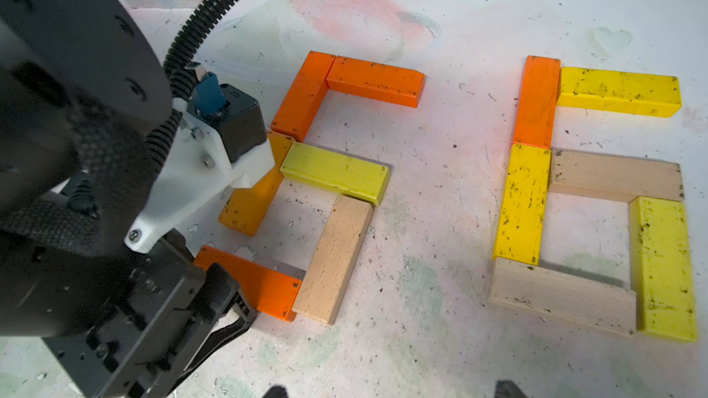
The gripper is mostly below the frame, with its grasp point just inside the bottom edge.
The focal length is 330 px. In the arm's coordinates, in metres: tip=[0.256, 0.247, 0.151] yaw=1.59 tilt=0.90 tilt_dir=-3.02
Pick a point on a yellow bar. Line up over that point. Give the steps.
Yellow bar: pixel (518, 237)
Going straight down, the gripper lands at: (409, 382)
Error right in the picture ≈ 0.082 m
Error up in the picture ≈ 0.088 m
Picture right, in the arm's axes = (cos(yaw), sin(yaw)) = (cos(1.59), sin(1.59)) = (-0.019, 1.000)
Picture up, in the arm's axes = (-sin(yaw), cos(yaw)) = (-1.000, -0.019)
Move = error right × picture right + error up × picture up = 0.082 × (-0.019, 1.000) + 0.088 × (-1.000, -0.019) = (-0.090, 0.080) m
Goal = tip + move = (0.256, 0.247) + (-0.090, 0.080) = (0.166, 0.327) m
Length of the move = √((-0.090)² + 0.080²) = 0.120 m
Already lined up (within 0.02 m)? 0.120 ≥ 0.02, so no
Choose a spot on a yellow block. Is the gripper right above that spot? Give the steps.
Yellow block: pixel (660, 249)
Going straight down, the gripper lands at: (409, 382)
Error right in the picture ≈ 0.174 m
Error up in the picture ≈ 0.079 m
Picture right, in the arm's axes = (cos(yaw), sin(yaw)) = (cos(1.59), sin(1.59)) = (-0.019, 1.000)
Picture up, in the arm's axes = (-sin(yaw), cos(yaw)) = (-1.000, -0.019)
Move = error right × picture right + error up × picture up = 0.174 × (-0.019, 1.000) + 0.079 × (-1.000, -0.019) = (-0.082, 0.172) m
Goal = tip + move = (0.256, 0.247) + (-0.082, 0.172) = (0.174, 0.419) m
Length of the move = √((-0.082)² + 0.172²) = 0.191 m
Lined up (within 0.02 m)? 0.191 ≥ 0.02, so no
